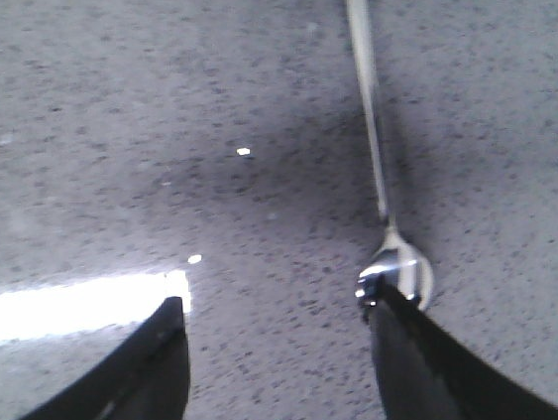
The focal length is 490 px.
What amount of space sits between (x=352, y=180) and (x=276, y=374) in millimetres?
99

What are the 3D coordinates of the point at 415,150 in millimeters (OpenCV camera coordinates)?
(65, -28, 234)

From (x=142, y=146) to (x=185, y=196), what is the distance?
2.9 cm

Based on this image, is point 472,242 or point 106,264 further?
point 472,242

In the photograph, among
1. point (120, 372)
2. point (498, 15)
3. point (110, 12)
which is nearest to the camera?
point (120, 372)

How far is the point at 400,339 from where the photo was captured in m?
0.094

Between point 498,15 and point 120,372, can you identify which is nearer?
point 120,372

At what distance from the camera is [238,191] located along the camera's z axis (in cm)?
22.5

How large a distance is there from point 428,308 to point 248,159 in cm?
11.4

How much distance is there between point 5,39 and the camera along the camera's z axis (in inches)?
8.10

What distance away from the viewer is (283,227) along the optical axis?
0.229 metres

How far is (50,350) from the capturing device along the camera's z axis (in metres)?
0.220

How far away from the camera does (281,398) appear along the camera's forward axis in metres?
0.237

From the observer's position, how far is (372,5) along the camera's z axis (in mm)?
224

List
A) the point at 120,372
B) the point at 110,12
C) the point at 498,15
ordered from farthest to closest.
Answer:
the point at 498,15
the point at 110,12
the point at 120,372

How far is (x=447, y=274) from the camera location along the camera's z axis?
0.242 metres

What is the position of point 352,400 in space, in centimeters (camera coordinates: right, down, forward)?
(3.5, 9.2, 24.2)

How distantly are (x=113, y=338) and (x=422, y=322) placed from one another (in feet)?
0.553

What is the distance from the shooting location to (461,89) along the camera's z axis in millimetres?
234

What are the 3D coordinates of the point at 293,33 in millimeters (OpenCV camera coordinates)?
(7, -81, 221)

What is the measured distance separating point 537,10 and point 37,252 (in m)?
0.258

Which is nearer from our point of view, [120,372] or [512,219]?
[120,372]

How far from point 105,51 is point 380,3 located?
126 millimetres
